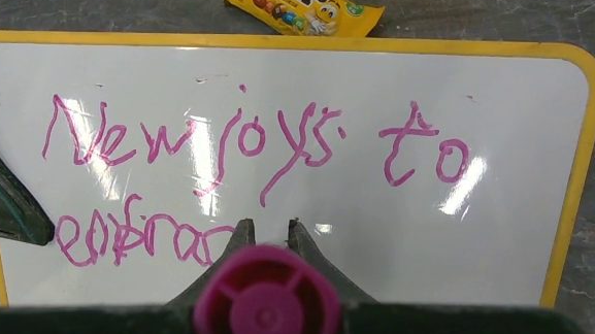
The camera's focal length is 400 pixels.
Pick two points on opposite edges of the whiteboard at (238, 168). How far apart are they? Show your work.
Real span ≈ 27.8 cm
Edge pixels: (10, 168), (586, 168)
Span in pixels = 586 - 10 = 576 px
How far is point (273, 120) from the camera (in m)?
0.182
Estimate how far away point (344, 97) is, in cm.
17.4
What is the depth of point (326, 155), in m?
0.181
